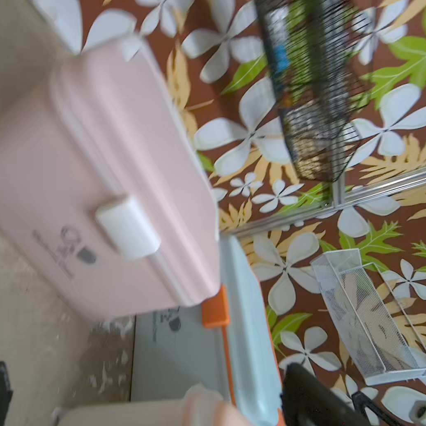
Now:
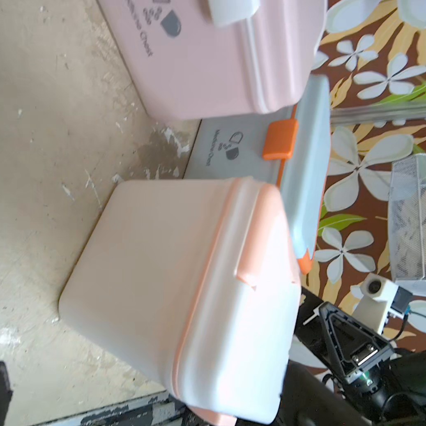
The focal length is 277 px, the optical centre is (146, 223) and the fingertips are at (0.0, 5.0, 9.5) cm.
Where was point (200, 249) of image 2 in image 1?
out of view
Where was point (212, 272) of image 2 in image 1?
out of view
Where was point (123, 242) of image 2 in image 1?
out of view
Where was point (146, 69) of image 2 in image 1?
[71, 288]
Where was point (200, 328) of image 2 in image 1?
out of view
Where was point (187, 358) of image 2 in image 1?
out of view
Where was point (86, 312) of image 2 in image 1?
out of view
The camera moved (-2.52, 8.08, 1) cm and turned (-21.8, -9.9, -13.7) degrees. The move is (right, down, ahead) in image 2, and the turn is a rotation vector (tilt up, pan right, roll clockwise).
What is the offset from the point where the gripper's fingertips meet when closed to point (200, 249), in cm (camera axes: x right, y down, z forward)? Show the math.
Match in image 1: out of view, so can't triangulate
Depth by eye: about 19.7 cm
Right of the camera = (x - centre x) * depth / focal length = (200 - 146) * 19.7 / 277 = 3.8 cm
Down from the camera = (y - centre y) * depth / focal length = (249 - 223) * 19.7 / 277 = 1.8 cm
Offset = (right, down, depth) - fingertips = (3.8, 1.8, 19.7) - (0.0, 5.0, 9.5) = (3.8, -3.2, 10.2) cm
Between the fingers? no
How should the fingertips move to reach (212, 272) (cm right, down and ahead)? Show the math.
Match in image 1: out of view, so can't triangulate
Depth by eye: about 18.5 cm
Right of the camera: about 4.4 cm
Down from the camera: about 3.1 cm
Offset = (right, down, depth) - fingertips = (4.4, 3.1, 18.5) - (0.0, 5.0, 9.5) = (4.4, -1.9, 9.0) cm
Between the fingers? no
